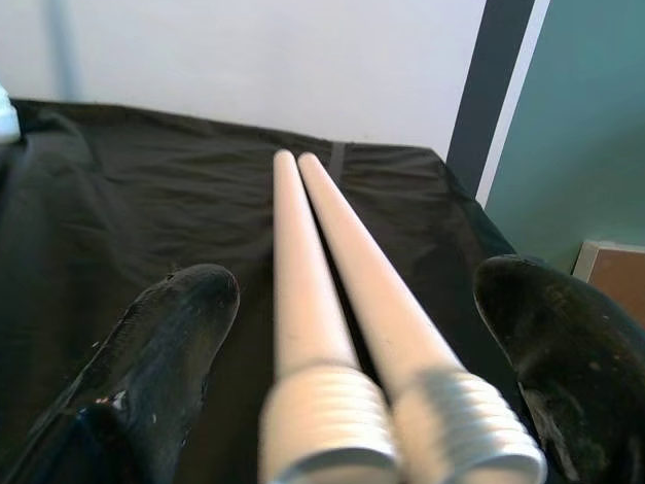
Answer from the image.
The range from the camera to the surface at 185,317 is 7.1 centimetres.
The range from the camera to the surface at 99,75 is 60.8 centimetres.
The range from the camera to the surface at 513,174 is 67.9 centimetres.
